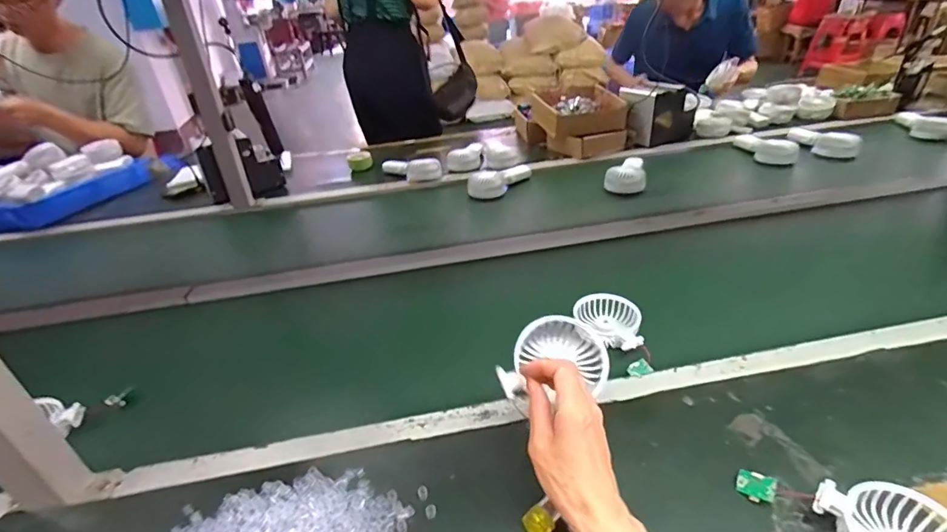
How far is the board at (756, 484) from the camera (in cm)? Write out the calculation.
Edge pixels: (735, 481), (776, 493)
Actual size ≈ 4.0 cm
Size in pixels = √((776 - 735)² + (493 - 481)²) = 43 px
Focal length ≈ 470 px
Distance = focal length · actual size / size in pixels = 470 · 4.0 / 43 = 43.7 cm
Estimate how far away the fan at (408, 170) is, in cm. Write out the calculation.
Edge pixels: (382, 171), (442, 167)
Actual size ≈ 15.5 cm
Size in pixels = √((442 - 382)² + (171 - 167)²) = 60 px
Distance = focal length · actual size / size in pixels = 470 · 15.5 / 60 = 121.4 cm
